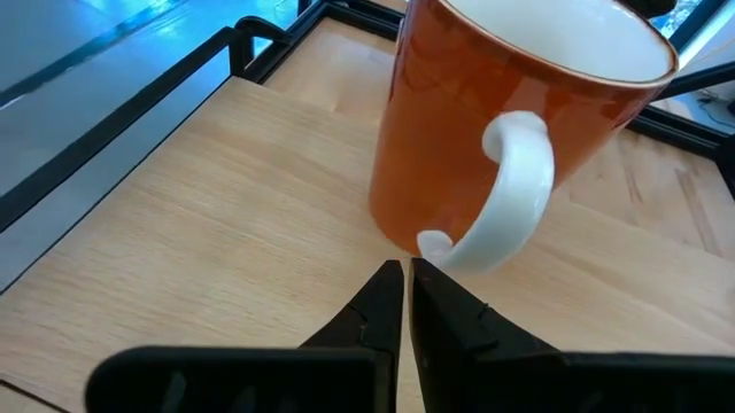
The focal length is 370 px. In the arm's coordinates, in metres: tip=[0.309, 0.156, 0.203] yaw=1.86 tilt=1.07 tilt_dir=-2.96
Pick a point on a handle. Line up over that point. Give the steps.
Handle: pixel (498, 224)
Where the gripper would land: (361, 355)
Gap right in the image: about 0.012 m
Gap up in the image: about -0.004 m
Image right, in the arm's axes = (cos(yaw), sin(yaw)) = (cos(1.86), sin(1.86)) = (-0.285, 0.958)
Image up, in the arm's axes = (-sin(yaw), cos(yaw)) = (-0.958, -0.285)
Move = gap right * image right + gap up * image up = 0.012 * (-0.285, 0.958) + (-0.004) * (-0.958, -0.285) = (0.000, 0.013) m
New position = tip + move = (0.309, 0.156) + (0.000, 0.013) = (0.309, 0.169) m
Length of the move = sqrt(0.000^2 + 0.013^2) = 0.013 m
Lined up already (within 0.02 m)? 0.013 < 0.02, so yes
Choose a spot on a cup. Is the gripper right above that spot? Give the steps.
Cup: pixel (530, 75)
Where the gripper would land: (361, 355)
Gap right in the image: about 0.019 m
Gap up in the image: about 0.030 m
Image right, in the arm's axes = (cos(yaw), sin(yaw)) = (cos(1.86), sin(1.86)) = (-0.285, 0.958)
Image up, in the arm's axes = (-sin(yaw), cos(yaw)) = (-0.958, -0.285)
Move = gap right * image right + gap up * image up = 0.019 * (-0.285, 0.958) + 0.030 * (-0.958, -0.285) = (-0.034, 0.010) m
New position = tip + move = (0.309, 0.156) + (-0.034, 0.010) = (0.275, 0.166) m
Length of the move = sqrt((-0.034)^2 + 0.010^2) = 0.035 m
Lined up (within 0.02 m)? 0.035 >= 0.02, so no
